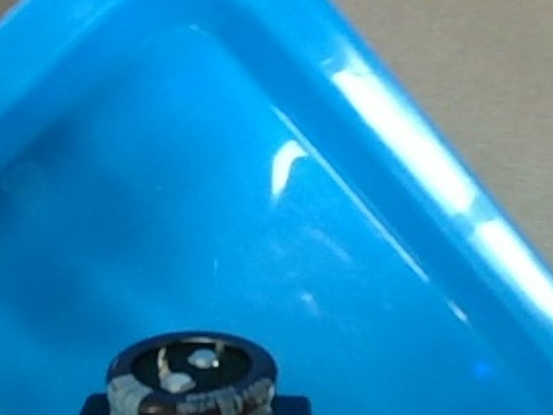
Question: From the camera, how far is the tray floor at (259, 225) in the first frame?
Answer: 208 millimetres

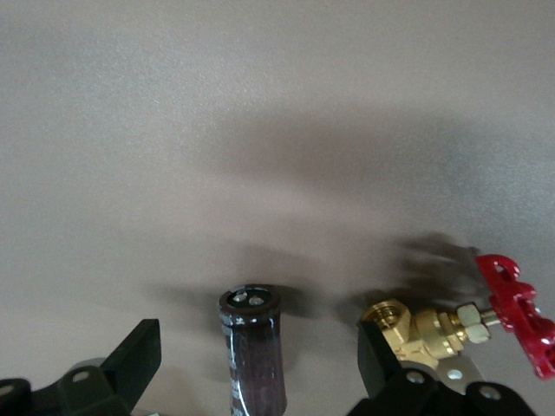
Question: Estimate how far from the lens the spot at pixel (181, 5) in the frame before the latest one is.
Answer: 173 millimetres

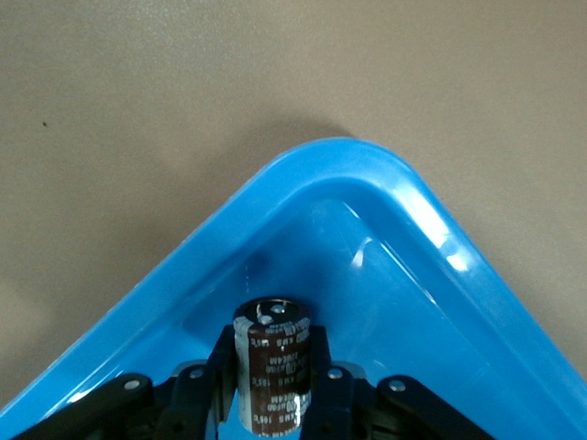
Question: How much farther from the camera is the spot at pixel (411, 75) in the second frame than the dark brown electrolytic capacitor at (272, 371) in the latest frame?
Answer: 22 millimetres

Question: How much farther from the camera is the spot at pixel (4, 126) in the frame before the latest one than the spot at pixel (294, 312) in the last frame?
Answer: 27 millimetres

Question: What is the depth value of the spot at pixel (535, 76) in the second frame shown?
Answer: 145 millimetres

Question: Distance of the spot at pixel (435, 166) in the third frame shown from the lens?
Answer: 148 millimetres

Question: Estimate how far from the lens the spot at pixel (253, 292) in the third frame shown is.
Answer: 157 millimetres

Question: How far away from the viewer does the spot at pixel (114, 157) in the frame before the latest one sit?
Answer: 163 millimetres

